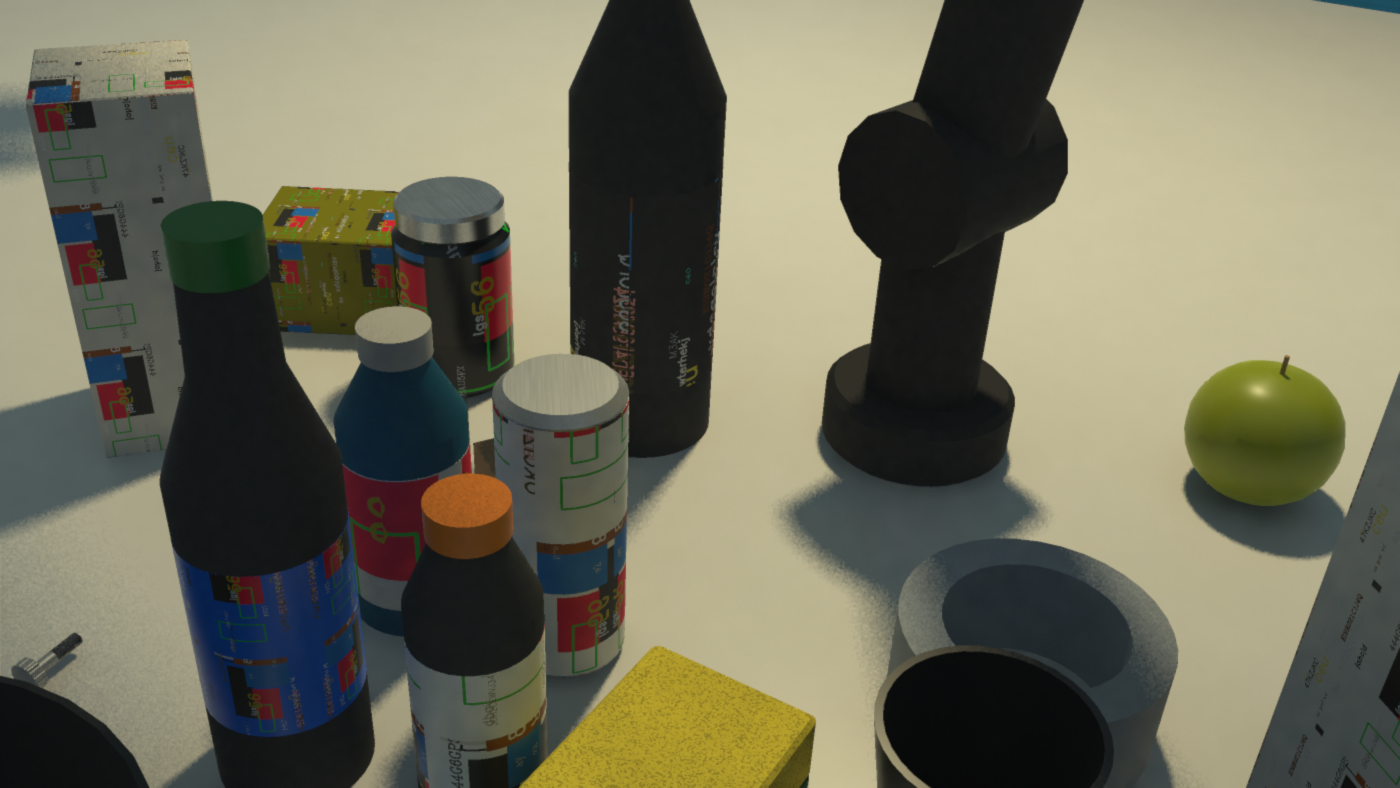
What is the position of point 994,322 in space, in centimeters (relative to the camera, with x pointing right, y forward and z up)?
(18.6, 86.8, 4.5)

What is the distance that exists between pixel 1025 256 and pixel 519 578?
1.906 feet

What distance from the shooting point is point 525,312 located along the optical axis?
853mm

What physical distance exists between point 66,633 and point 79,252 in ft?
0.58

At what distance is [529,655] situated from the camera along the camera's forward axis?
479mm

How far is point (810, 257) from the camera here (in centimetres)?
93.4

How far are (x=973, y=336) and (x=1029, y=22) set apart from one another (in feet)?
0.55

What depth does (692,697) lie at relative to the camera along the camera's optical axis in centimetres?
52.9

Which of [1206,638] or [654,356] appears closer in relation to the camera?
[1206,638]

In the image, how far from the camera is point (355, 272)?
0.80m

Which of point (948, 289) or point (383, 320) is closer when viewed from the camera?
point (383, 320)

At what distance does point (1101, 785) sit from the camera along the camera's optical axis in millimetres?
440

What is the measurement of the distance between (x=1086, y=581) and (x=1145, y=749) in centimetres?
7.4

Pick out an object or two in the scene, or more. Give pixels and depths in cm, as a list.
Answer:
- box (113, 213): 64.1 cm
- bottle (395, 453): 55.2 cm

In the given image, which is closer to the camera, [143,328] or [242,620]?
[242,620]

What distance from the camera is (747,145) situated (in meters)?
1.10

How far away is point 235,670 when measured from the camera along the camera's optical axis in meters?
0.48

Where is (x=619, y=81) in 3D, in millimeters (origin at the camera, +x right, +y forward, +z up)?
(-37, 626, 142)
